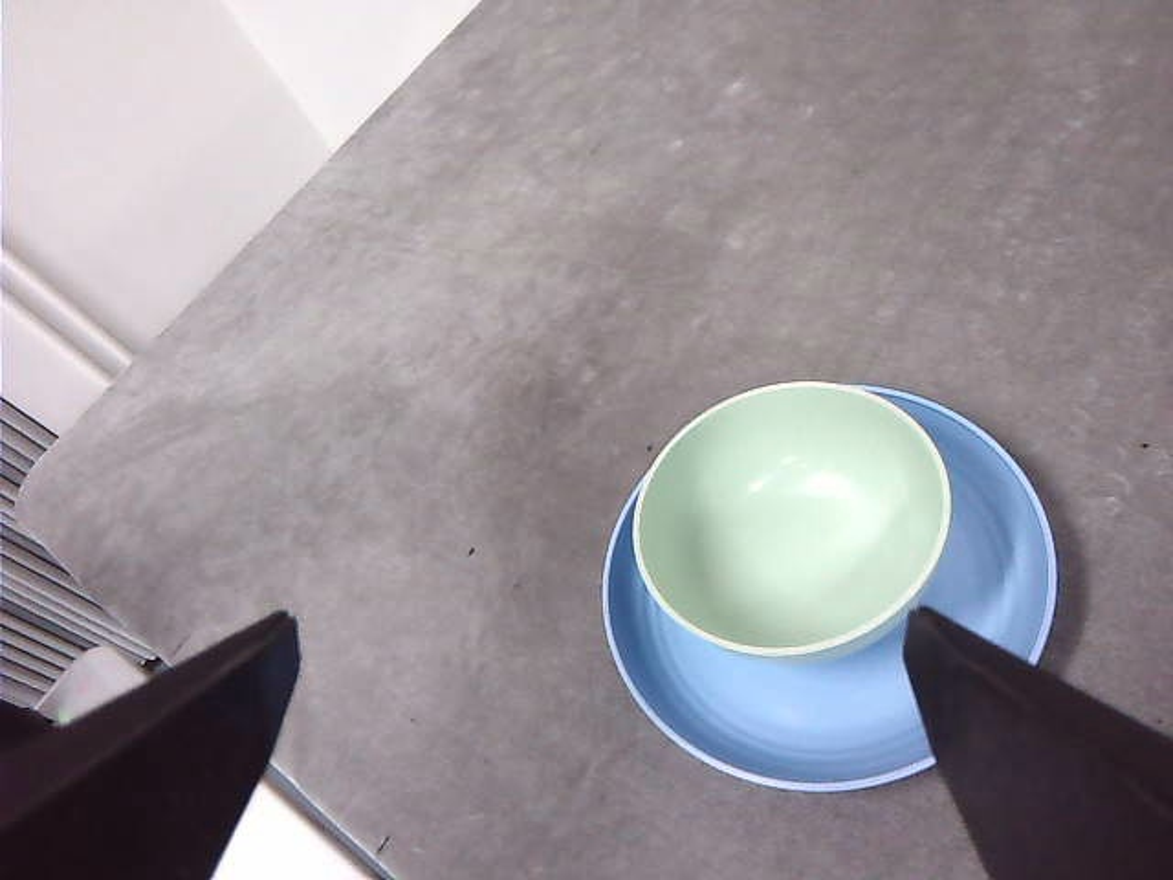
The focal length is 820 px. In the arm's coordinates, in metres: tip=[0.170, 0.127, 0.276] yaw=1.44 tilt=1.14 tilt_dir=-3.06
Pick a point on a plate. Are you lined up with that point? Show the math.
Plate: at (990, 578)
Going straight down, the gripper lands: below the image
Gap right in the image ≈ 0.073 m
Gap up in the image ≈ 0.135 m
Image right, in the arm's axes = (cos(yaw), sin(yaw)) = (cos(1.44), sin(1.44)) = (0.130, 0.991)
Image up, in the arm's axes = (-sin(yaw), cos(yaw)) = (-0.991, 0.130)
Move = gap right × image right + gap up × image up = 0.073 × (0.130, 0.991) + 0.135 × (-0.991, 0.130) = (-0.124, 0.090) m
New position = tip + move = (0.170, 0.127) + (-0.124, 0.090) = (0.046, 0.217) m
Length of the move = √((-0.124)² + 0.090²) = 0.153 m
Lined up (within 0.02 m)? 0.153 ≥ 0.02, so no
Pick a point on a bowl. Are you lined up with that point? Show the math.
Bowl: at (794, 519)
Going straight down, the gripper lands: below the image
Gap right in the image ≈ -0.004 m
Gap up in the image ≈ 0.183 m
Image right, in the arm's axes = (cos(yaw), sin(yaw)) = (cos(1.44), sin(1.44)) = (0.130, 0.991)
Image up, in the arm's axes = (-sin(yaw), cos(yaw)) = (-0.991, 0.130)
Move = gap right × image right + gap up × image up = -0.004 × (0.130, 0.991) + 0.183 × (-0.991, 0.130) = (-0.182, 0.020) m
New position = tip + move = (0.170, 0.127) + (-0.182, 0.020) = (-0.012, 0.147) m
Length of the move = √((-0.182)² + 0.020²) = 0.183 m
Lined up (within 0.02 m)? 0.183 ≥ 0.02, so no
